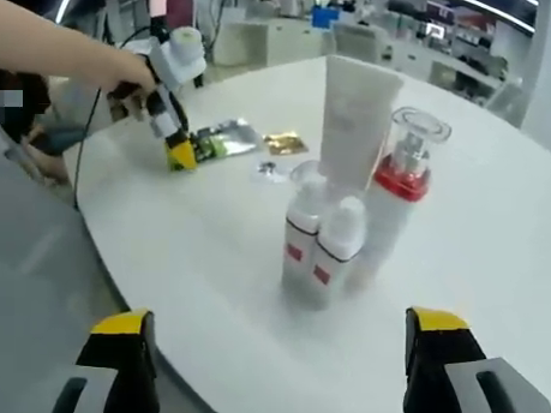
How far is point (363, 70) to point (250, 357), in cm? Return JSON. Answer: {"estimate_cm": 23.7}
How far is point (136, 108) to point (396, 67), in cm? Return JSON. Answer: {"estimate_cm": 236.9}
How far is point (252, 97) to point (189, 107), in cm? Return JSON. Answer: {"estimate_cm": 15.7}
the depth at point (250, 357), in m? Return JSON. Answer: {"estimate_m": 0.189}
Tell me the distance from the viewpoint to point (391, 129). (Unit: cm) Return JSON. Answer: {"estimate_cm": 15.0}
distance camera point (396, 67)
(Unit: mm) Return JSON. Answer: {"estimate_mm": 1916}
